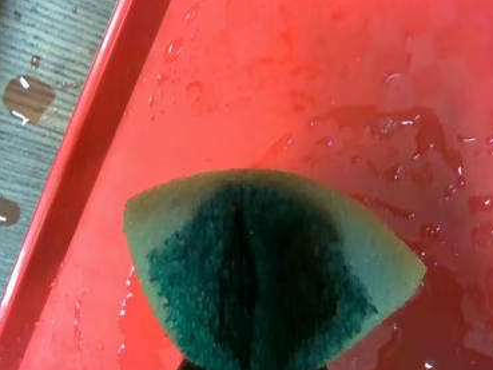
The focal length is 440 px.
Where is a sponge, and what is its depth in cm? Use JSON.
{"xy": [277, 271], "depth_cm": 7.2}
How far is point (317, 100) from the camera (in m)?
0.17
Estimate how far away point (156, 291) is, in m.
0.07
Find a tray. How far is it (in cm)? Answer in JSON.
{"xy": [434, 68], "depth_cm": 17.3}
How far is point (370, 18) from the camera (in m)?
0.16
